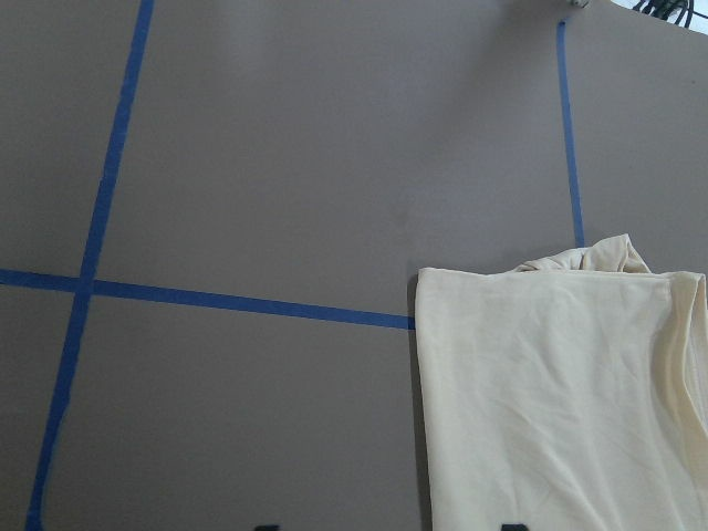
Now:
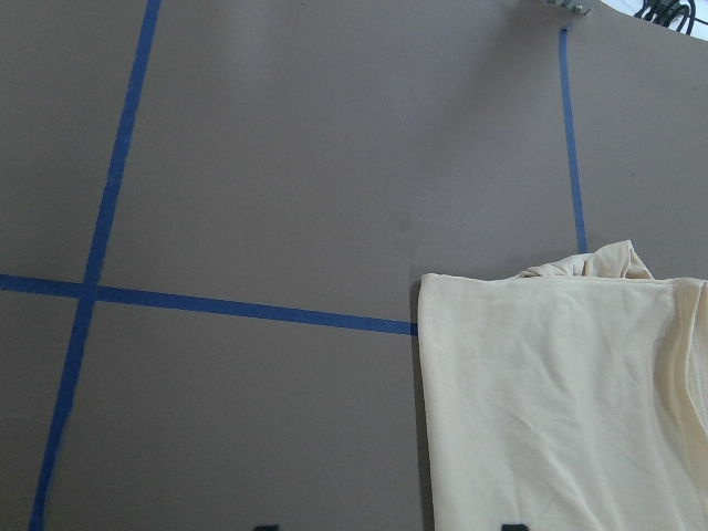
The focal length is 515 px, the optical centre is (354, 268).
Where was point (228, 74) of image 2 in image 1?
[224, 67]
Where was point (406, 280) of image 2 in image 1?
[403, 274]
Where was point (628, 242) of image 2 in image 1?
[626, 236]
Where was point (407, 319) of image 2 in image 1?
[405, 313]
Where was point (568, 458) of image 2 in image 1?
[565, 451]
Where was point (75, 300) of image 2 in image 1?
[72, 294]
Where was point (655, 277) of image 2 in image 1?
[652, 271]
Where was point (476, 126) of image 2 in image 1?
[473, 120]
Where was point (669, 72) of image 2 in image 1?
[668, 66]
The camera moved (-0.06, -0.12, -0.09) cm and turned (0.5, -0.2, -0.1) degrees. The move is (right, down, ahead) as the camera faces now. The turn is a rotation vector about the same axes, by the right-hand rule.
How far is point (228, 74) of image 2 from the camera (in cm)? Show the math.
In image 1: (224, 67)
Lens distortion: small
Corrected for the turn = (224, 67) rotated by (-0.5, 0.2, 0.1) degrees = (227, 72)
Parallax in y = 72 - 74 = -2 px, too small to triangulate
Depth by eye ≈ 41.6 cm
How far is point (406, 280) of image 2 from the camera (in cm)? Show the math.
In image 1: (403, 274)
Lens distortion: small
Corrected for the turn = (403, 274) rotated by (-0.5, 0.2, 0.1) degrees = (405, 279)
Parallax in x = 405 - 406 = -1 px, too small to triangulate
Depth by eye ≈ 40.9 cm
